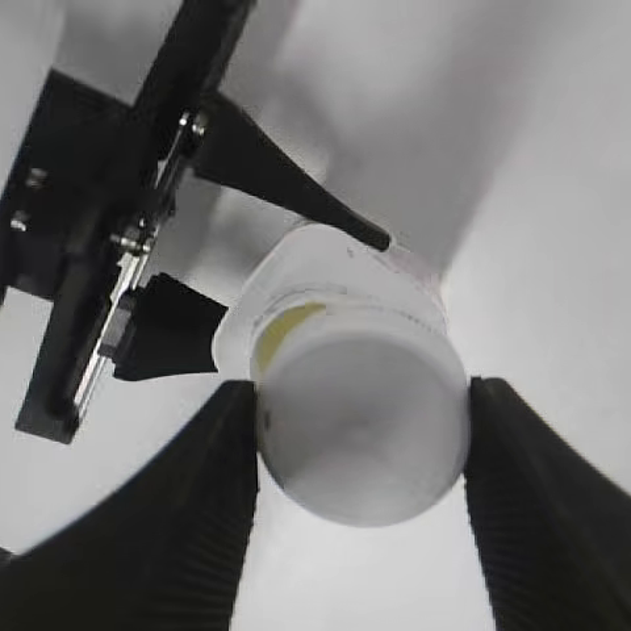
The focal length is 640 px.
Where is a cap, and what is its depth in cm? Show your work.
Position in the image: (362, 423)
Endpoints: (363, 306), (363, 525)
Size in the image = 525 − 306 = 219 px
Actual size ≈ 4.1 cm
Depth = focal length × actual size / size in the image = 640 × 4.1 / 219 = 12.0 cm
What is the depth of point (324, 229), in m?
0.179
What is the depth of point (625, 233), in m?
0.265
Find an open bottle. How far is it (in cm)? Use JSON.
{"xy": [342, 283], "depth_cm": 17.3}
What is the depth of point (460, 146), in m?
0.265
